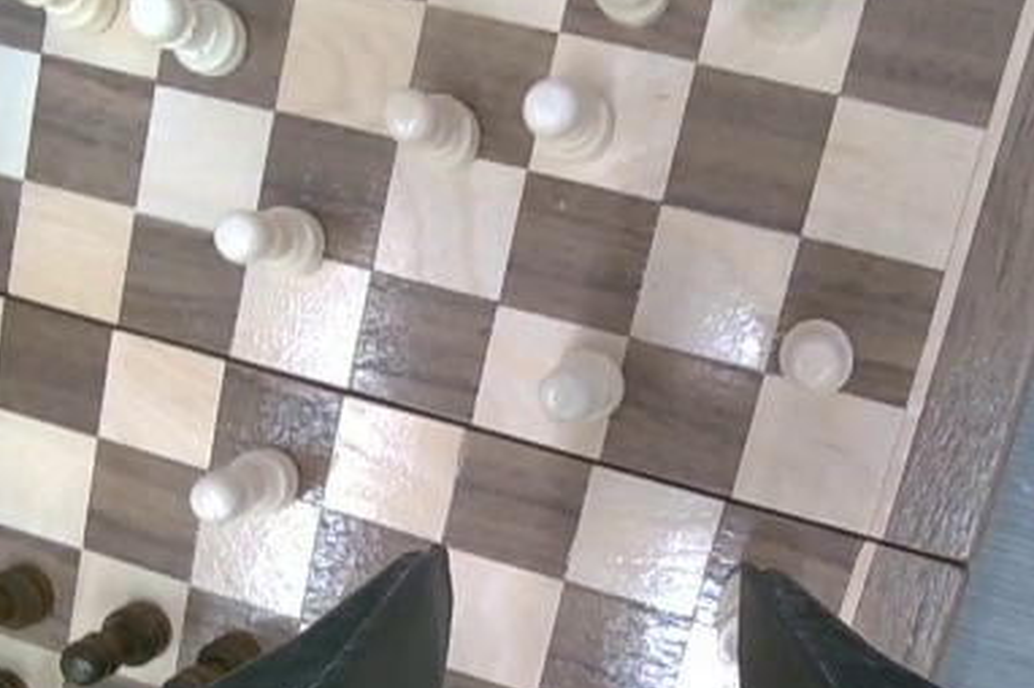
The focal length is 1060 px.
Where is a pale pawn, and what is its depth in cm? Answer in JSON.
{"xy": [198, 31], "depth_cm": 22.5}
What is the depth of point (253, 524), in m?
0.256
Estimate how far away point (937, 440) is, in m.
0.225
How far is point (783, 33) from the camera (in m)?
0.209
